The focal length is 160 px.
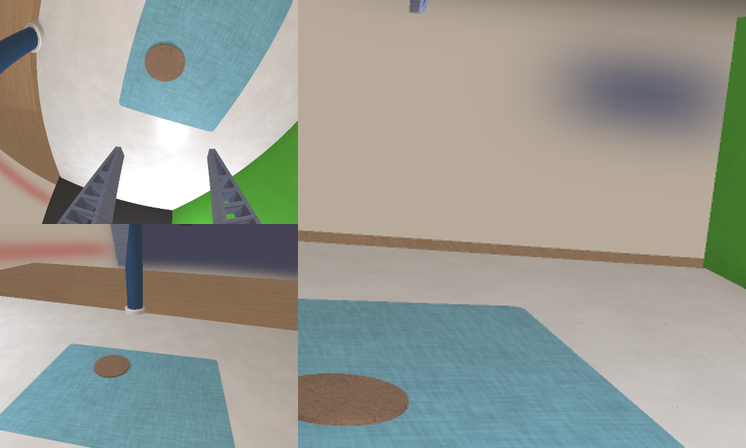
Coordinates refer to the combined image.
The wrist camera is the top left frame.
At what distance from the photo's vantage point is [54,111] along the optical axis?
535 mm

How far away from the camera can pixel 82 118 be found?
526mm

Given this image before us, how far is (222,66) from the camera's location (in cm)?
33.2

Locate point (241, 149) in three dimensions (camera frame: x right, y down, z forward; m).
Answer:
(0.348, 0.156, 0.526)

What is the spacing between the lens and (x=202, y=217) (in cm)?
74.6

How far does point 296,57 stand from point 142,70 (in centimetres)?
41.7

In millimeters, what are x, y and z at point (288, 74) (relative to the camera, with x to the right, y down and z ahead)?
(375, -95, 303)

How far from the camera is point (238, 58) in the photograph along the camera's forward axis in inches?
12.25

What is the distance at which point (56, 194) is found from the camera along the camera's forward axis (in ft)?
3.02

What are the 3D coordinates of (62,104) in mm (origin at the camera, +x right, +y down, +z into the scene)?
(-302, -18, 501)

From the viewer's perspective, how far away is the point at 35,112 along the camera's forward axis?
165.7 centimetres

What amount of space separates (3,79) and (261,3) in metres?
2.45

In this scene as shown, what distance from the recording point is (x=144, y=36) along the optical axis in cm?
31.9

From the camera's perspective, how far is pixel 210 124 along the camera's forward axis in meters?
0.46

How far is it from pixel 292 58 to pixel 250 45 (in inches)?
5.60

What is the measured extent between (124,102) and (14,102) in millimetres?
2142

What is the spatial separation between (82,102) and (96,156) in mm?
309
